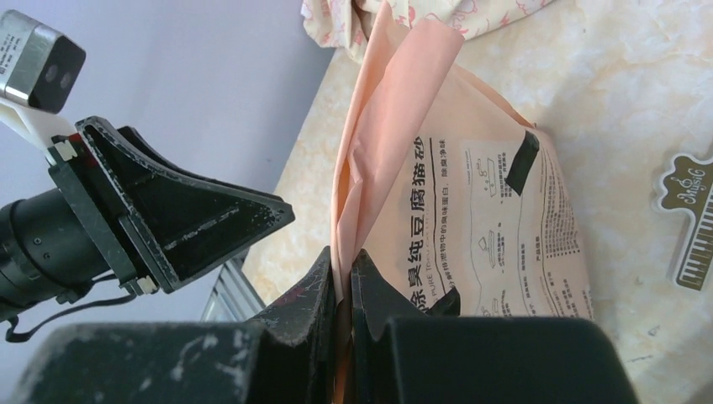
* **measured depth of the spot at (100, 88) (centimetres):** 44.5
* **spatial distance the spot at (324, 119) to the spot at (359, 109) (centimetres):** 44.0
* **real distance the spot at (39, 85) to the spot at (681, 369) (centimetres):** 45.3
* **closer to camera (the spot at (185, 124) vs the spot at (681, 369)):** spot at (681, 369)
